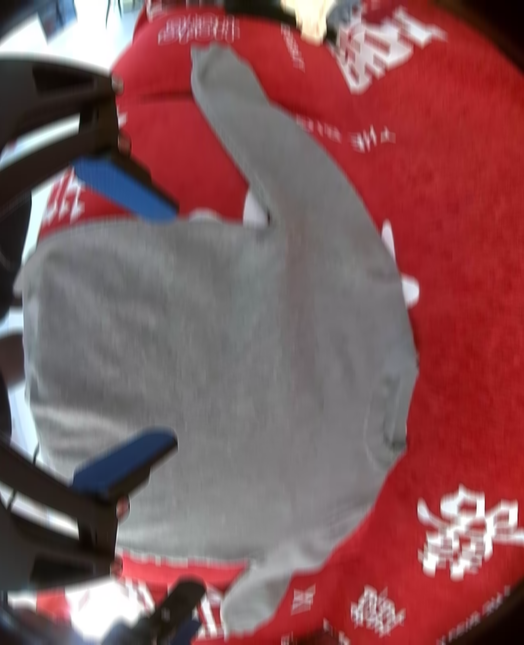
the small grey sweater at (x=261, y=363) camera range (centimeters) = 22.6
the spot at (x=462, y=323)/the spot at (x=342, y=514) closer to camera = spot at (x=462, y=323)
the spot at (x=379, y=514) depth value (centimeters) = 27.6
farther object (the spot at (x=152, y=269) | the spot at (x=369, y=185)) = spot at (x=369, y=185)
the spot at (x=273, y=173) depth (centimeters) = 23.4
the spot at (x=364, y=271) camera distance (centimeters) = 25.8
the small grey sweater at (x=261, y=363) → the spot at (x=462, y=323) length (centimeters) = 23.4
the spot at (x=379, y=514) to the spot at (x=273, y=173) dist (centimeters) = 51.7
